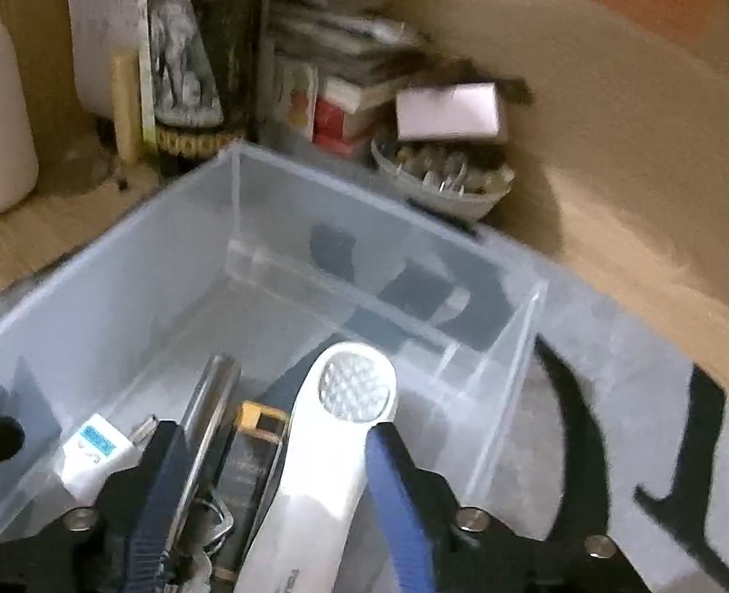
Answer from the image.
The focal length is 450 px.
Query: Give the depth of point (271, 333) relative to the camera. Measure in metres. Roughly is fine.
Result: 0.23 m
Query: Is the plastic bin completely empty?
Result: No, it holds several items.
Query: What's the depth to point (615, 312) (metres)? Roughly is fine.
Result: 0.30 m
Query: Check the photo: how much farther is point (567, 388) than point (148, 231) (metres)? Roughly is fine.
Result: 0.07 m
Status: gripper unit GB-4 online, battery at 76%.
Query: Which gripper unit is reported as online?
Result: The gripper unit reported as online is GB-4.
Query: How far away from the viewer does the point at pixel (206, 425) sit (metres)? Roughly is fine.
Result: 0.16 m
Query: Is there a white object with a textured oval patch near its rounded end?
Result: Yes, a white object with a textured oval patch is lying in the bin.
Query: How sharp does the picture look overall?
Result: Somewhat soft and blurry.
